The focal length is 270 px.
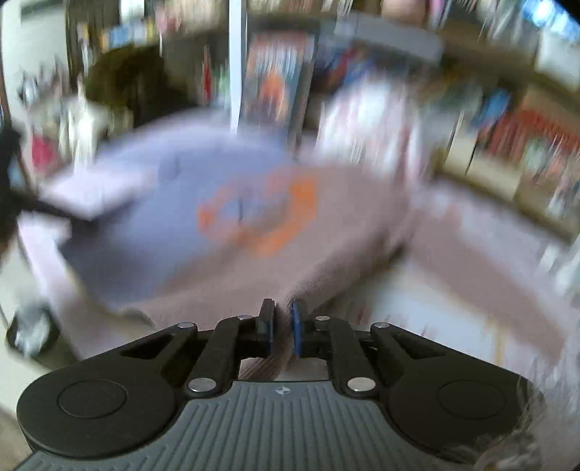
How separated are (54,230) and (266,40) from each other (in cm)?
54.7

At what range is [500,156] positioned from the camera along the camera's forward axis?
0.41 m

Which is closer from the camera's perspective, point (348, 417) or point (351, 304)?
point (348, 417)

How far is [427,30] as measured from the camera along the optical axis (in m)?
0.37

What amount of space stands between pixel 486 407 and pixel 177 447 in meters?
0.06

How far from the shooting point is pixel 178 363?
0.07 meters

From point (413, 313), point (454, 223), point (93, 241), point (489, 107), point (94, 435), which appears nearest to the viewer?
point (94, 435)

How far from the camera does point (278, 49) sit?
1.541 ft

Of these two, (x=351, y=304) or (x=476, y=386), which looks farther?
(x=351, y=304)

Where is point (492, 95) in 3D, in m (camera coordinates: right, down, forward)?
(0.432, -0.298, 0.397)

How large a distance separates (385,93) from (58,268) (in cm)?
55.5

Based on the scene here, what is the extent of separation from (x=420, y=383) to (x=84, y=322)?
0.27 meters

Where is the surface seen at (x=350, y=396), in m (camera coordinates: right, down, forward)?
(0.014, 0.036, 0.053)

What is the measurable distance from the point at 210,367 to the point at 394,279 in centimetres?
21.8

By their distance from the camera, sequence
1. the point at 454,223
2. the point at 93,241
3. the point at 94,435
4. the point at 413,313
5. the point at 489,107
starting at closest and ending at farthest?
the point at 94,435 → the point at 413,313 → the point at 93,241 → the point at 454,223 → the point at 489,107

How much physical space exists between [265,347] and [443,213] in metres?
0.33

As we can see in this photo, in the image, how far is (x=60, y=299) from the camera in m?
0.21

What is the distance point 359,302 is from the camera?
226 millimetres

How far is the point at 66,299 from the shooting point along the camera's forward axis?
207 millimetres

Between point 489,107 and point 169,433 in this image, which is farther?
point 489,107

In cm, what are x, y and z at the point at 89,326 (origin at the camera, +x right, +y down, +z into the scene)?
(-18.7, 8.4, 19.1)

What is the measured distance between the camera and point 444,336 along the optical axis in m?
0.20

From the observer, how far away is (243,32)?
0.49 meters
